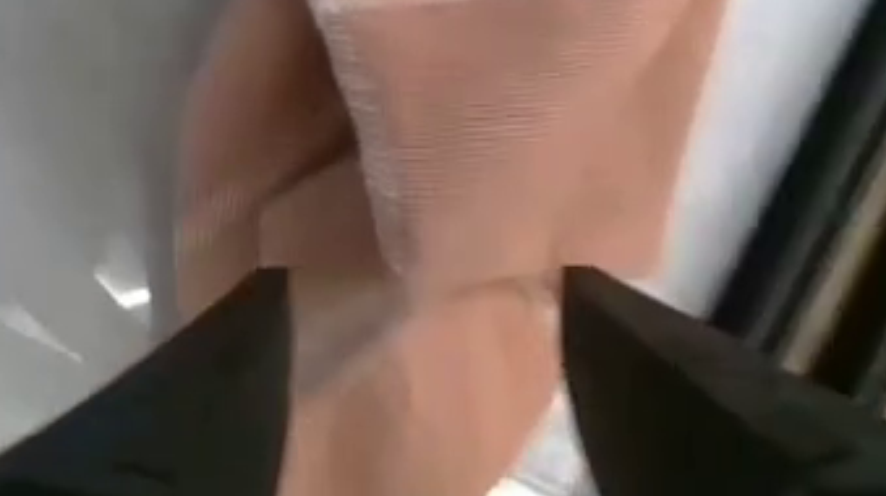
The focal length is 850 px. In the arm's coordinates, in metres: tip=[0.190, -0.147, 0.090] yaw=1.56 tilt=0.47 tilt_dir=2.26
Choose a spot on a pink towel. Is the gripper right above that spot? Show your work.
Pink towel: pixel (448, 90)
Where the gripper would land: (279, 225)
Gap right in the image ≈ 0.023 m
Gap up in the image ≈ 0.027 m
Image right, in the arm's axes = (cos(yaw), sin(yaw)) = (cos(1.56), sin(1.56)) = (0.011, 1.000)
Image up, in the arm's axes = (-sin(yaw), cos(yaw)) = (-1.000, 0.011)
Move = gap right · image right + gap up · image up = 0.023 · (0.011, 1.000) + 0.027 · (-1.000, 0.011) = (-0.027, 0.023) m
Target = tip + move = (0.190, -0.147) + (-0.027, 0.023) = (0.163, -0.124) m
Distance to move = √((-0.027)² + 0.023²) = 0.035 m
Lined up (within 0.02 m)? 0.035 ≥ 0.02, so no
